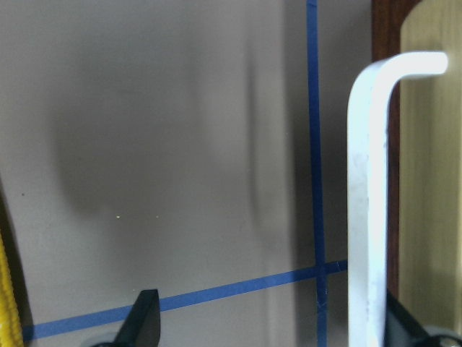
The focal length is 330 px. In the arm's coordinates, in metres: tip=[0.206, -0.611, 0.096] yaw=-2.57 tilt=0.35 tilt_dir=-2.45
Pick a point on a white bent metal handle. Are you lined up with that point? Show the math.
White bent metal handle: pixel (368, 203)
Going straight down, the gripper lands at: (205, 242)
Gap right in the image ≈ 0.030 m
Gap up in the image ≈ 0.047 m
Image right, in the arm's axes = (cos(yaw), sin(yaw)) = (cos(-2.57), sin(-2.57)) = (-0.841, -0.541)
Image up, in the arm's axes = (-sin(yaw), cos(yaw)) = (0.541, -0.841)
Move = gap right × image right + gap up × image up = 0.030 × (-0.841, -0.541) + 0.047 × (0.541, -0.841) = (0.000, -0.056) m
Target = tip + move = (0.206, -0.611) + (0.000, -0.056) = (0.206, -0.667) m
Distance to move = √(0.000² + (-0.056)²) = 0.056 m
Lined up (within 0.02 m)? 0.056 ≥ 0.02, so no
